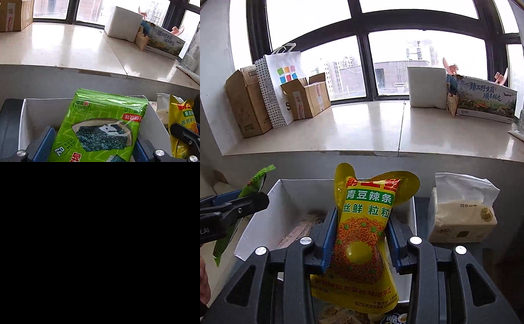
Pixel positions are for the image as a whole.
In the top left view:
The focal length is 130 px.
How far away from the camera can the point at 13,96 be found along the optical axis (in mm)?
325

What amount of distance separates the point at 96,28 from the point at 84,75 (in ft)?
1.798

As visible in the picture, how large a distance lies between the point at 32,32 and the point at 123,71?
446 millimetres

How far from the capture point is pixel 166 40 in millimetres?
641

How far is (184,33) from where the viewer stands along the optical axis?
72.1 cm

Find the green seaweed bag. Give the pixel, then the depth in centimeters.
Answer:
[93, 149], 8.8 centimeters

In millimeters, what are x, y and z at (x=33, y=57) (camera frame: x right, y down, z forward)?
(-185, -72, 319)

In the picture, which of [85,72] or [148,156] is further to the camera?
[85,72]

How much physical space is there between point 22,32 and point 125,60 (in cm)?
46.7

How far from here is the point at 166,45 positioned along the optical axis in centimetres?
66.3

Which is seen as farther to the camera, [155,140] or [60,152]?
[155,140]

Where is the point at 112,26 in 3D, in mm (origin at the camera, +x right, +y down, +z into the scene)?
(73, -294, 629)

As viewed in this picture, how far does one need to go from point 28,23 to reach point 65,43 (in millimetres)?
353

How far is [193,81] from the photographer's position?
54.5 centimetres

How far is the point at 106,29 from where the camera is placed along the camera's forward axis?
691mm

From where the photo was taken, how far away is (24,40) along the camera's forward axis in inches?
15.80

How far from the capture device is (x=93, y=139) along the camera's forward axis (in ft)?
0.307

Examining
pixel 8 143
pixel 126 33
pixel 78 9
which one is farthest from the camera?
pixel 78 9
